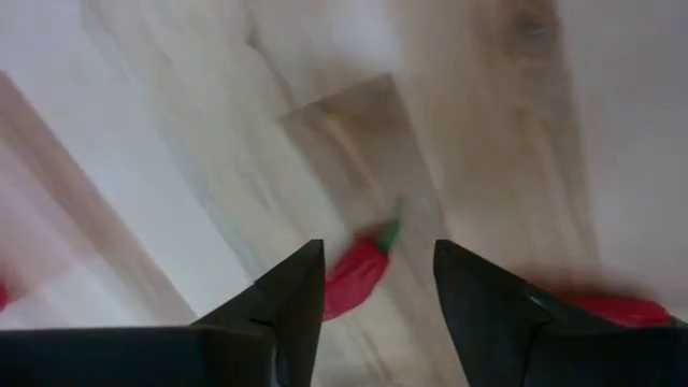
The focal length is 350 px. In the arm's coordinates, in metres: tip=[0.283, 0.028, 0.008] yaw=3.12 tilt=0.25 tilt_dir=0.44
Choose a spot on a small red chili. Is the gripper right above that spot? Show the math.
Small red chili: pixel (355, 275)
Going straight down, the gripper lands at: (387, 227)
Gap right in the image ≈ -0.010 m
Gap up in the image ≈ -0.018 m
Image right, in the arm's axes = (cos(yaw), sin(yaw)) = (cos(3.12), sin(3.12)) = (-1.000, 0.022)
Image up, in the arm's axes = (-sin(yaw), cos(yaw)) = (-0.022, -1.000)
Move = gap right × image right + gap up × image up = -0.010 × (-1.000, 0.022) + (-0.018) × (-0.022, -1.000) = (0.010, 0.018) m
Target = tip + move = (0.283, 0.028) + (0.010, 0.018) = (0.293, 0.046) m
Distance to move = √(0.010² + 0.018²) = 0.021 m
Lined up (within 0.02 m)? 0.021 ≥ 0.02, so no
